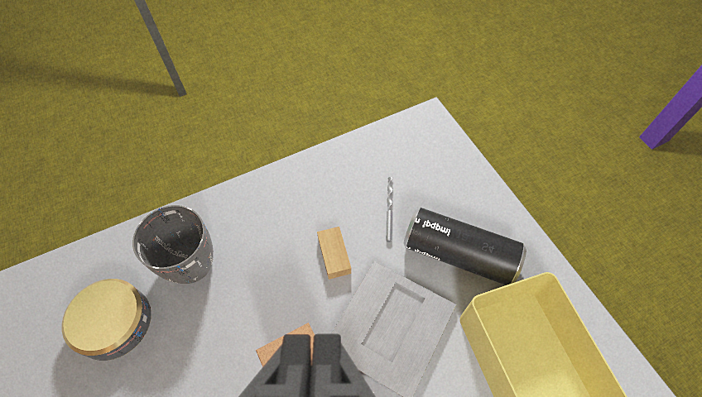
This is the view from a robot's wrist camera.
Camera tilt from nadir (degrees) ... 30
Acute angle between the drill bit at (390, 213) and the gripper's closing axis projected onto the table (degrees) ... 85
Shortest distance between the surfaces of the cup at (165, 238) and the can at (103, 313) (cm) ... 3
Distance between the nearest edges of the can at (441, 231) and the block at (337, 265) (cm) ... 7
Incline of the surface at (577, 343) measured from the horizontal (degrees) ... 90
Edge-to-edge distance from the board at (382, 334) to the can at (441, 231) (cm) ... 3
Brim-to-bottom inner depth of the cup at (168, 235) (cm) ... 7
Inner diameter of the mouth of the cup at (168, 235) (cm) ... 7
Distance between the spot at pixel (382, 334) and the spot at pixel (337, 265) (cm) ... 9
